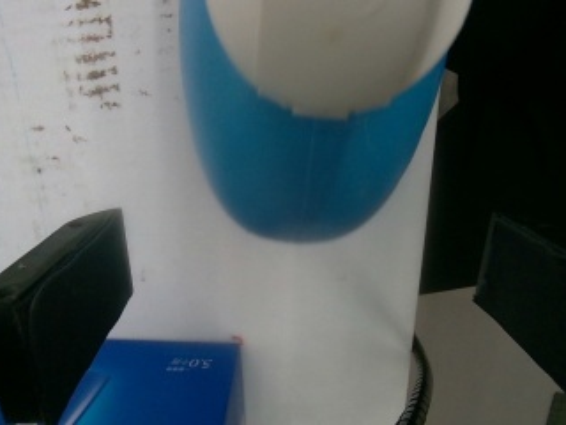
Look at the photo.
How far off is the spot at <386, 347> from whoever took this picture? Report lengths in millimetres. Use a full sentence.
The estimated depth of the spot at <386, 347> from the camera is 320 millimetres.
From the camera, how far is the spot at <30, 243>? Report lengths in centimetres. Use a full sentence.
The depth of the spot at <30, 243> is 29.9 centimetres.
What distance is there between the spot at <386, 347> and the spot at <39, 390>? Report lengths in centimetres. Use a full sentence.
Measured in 3D, the distance from the spot at <386, 347> to the spot at <39, 390> is 29.8 centimetres.
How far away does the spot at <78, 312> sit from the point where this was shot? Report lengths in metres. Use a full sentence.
Measured from the camera, the spot at <78, 312> is 0.074 metres away.
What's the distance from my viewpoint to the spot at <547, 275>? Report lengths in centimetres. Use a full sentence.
From the viewpoint of this photo, the spot at <547, 275> is 7.8 centimetres away.
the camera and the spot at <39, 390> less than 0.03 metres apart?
Nope
